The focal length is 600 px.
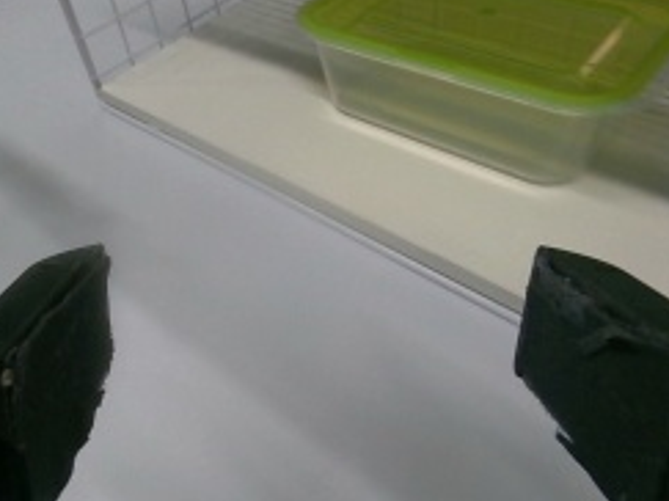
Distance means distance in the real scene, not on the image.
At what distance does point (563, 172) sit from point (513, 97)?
4.5 centimetres

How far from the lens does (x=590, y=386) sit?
84 mm

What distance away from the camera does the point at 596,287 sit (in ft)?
0.279

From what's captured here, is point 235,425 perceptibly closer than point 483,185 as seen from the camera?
Yes

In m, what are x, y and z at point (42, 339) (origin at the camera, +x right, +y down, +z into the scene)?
(-0.035, 0.011, 0.067)

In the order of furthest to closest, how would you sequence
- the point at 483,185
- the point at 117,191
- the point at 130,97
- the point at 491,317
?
the point at 130,97 > the point at 117,191 > the point at 483,185 > the point at 491,317

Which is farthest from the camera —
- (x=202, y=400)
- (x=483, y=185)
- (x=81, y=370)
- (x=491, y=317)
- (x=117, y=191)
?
(x=117, y=191)

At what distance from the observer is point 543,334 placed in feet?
0.306

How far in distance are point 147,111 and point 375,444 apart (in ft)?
0.735

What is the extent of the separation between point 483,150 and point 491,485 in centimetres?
14.1

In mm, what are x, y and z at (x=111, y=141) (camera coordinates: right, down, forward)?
(-129, -63, 332)

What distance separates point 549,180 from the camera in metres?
0.264

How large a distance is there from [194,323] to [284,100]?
0.469 feet

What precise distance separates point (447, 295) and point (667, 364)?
0.175 metres

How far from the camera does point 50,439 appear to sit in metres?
0.069

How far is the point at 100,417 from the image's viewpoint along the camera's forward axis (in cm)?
21.2

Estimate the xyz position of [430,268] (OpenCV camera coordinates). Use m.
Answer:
(0.038, 0.007, 0.250)

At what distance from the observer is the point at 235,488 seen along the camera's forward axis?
19.4 cm

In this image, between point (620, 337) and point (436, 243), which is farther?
point (436, 243)

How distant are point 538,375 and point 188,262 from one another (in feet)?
0.643

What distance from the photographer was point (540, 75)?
0.237 meters

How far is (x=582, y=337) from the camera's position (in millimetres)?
85

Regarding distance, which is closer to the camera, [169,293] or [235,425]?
[235,425]
